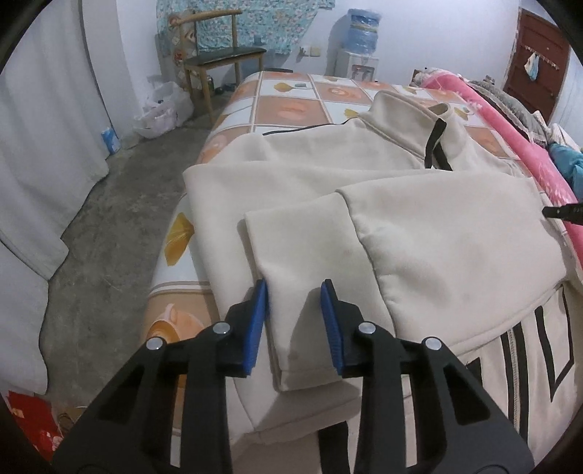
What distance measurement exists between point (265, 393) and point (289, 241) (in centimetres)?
9.0

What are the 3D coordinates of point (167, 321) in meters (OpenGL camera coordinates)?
(-0.083, -0.059, -0.121)

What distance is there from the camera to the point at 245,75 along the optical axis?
53.26 inches

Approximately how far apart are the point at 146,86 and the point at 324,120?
159.4 centimetres

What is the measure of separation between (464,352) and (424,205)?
0.397 feet

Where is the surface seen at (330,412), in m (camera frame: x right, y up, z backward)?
(0.019, -0.092, -0.085)

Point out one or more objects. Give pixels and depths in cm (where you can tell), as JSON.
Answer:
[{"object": "water dispenser", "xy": [359, 37]}, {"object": "cream jacket", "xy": [437, 237], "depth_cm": 15.5}, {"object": "bare concrete floor", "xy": [120, 237], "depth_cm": 71.4}, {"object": "tile-patterned bed sheet", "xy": [291, 106], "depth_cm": 28.4}, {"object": "wooden chair", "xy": [218, 47]}, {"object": "red bag", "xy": [28, 419]}]

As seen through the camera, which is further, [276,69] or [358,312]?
[276,69]

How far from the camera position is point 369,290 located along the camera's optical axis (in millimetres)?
121

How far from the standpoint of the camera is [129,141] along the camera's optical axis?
108.5cm

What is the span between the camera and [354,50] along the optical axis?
1.255 m

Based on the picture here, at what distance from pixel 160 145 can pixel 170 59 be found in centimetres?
83.9

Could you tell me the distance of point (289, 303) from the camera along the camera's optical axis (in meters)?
0.117

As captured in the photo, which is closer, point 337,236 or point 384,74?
point 337,236

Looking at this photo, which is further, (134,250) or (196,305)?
(134,250)

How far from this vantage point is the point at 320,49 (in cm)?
138.7

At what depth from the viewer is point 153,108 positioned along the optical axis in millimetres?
1055

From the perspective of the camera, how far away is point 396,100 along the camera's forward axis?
0.204 meters
